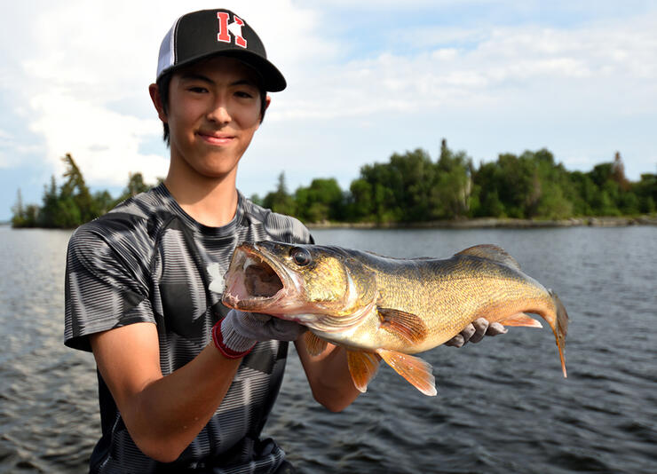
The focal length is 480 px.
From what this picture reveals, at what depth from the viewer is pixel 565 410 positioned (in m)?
7.91

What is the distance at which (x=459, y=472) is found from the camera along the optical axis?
620 centimetres

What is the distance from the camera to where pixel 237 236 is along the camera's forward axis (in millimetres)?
2812

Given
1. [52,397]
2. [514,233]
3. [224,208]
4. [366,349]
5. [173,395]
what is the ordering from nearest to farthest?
[173,395], [366,349], [224,208], [52,397], [514,233]

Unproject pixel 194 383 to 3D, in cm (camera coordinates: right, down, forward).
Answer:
(-52, 57, 186)

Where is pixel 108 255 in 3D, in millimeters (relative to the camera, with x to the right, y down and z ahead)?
(-1021, 85, 2234)

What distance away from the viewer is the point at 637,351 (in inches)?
434

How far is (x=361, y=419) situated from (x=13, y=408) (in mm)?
5859

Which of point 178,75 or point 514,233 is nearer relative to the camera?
point 178,75

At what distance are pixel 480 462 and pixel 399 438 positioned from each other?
1.18 meters

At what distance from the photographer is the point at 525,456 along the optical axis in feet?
21.5

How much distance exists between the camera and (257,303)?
1.74 m

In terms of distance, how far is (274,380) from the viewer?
2869 millimetres

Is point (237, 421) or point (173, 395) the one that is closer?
point (173, 395)

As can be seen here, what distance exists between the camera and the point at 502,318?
3.10 metres

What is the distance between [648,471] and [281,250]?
6688mm

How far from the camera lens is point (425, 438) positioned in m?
7.08

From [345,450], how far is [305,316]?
5545 mm

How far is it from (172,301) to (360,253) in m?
0.99

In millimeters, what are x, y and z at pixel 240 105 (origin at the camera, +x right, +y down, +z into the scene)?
(-486, -725, 2646)

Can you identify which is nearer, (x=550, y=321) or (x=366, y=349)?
(x=366, y=349)

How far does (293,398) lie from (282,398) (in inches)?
7.7

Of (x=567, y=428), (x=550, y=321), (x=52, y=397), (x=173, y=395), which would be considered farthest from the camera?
(x=52, y=397)
